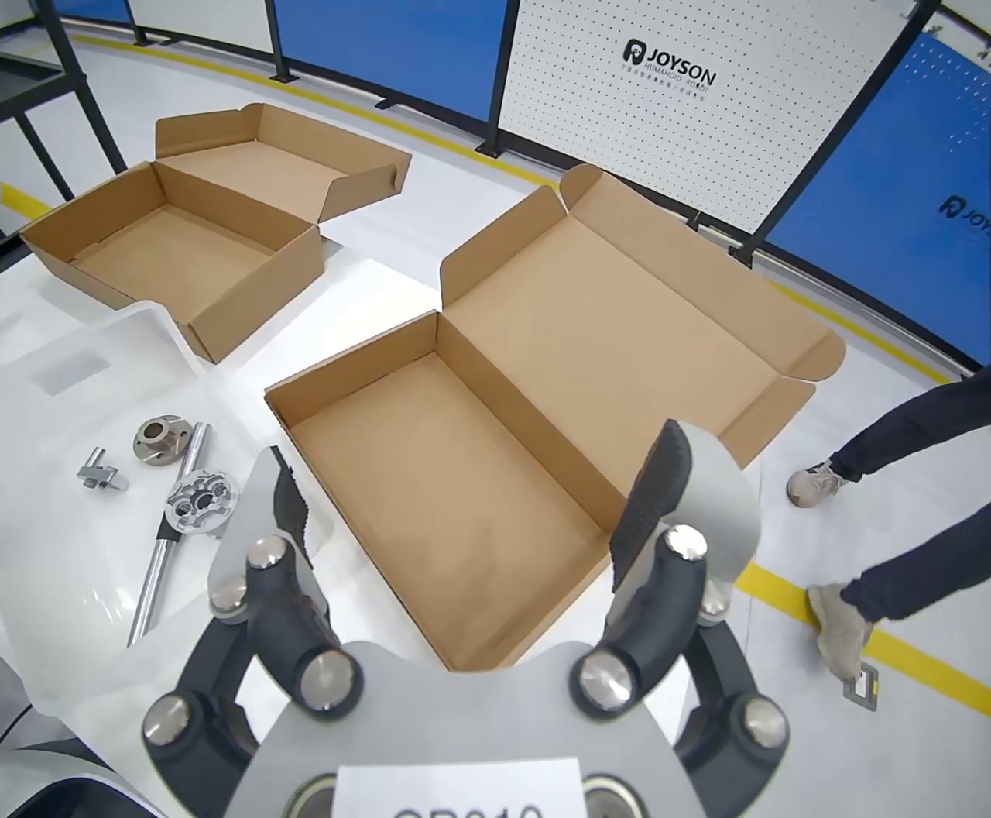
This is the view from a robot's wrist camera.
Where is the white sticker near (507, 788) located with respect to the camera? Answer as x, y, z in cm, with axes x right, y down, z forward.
(0.4, 5.0, 4.7)
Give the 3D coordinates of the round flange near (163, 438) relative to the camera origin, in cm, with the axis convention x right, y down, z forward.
(-30.9, 3.1, 35.4)
